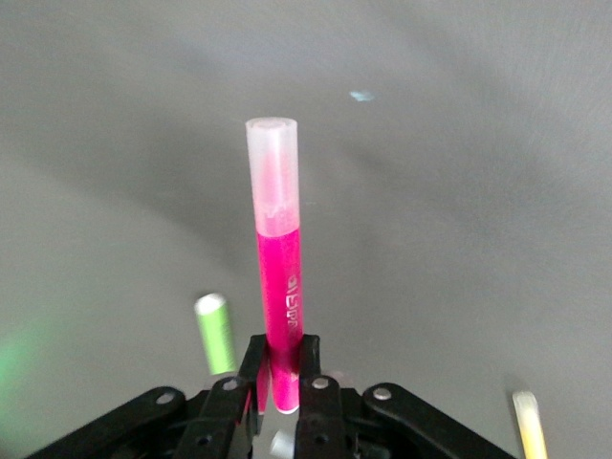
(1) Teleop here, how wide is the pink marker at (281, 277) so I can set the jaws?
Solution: 1.5 cm
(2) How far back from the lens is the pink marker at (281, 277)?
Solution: 12.9 cm
